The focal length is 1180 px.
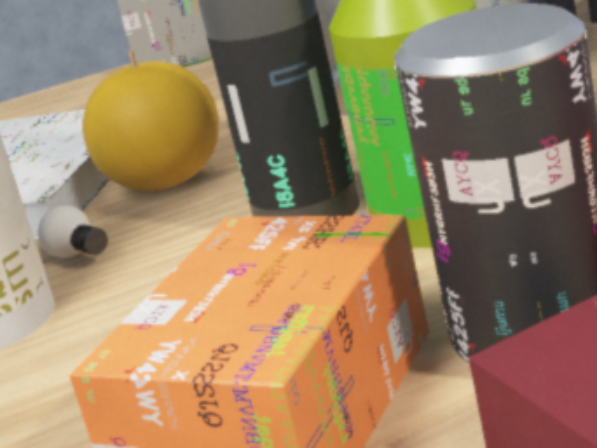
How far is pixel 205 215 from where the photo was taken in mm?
629

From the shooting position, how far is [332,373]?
15.29 inches

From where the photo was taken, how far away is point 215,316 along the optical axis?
40.6 centimetres

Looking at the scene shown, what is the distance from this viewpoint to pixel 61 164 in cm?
68.3

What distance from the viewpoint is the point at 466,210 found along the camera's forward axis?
40.1 cm

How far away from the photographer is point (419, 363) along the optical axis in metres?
0.45

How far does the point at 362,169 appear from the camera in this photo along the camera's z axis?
545 mm
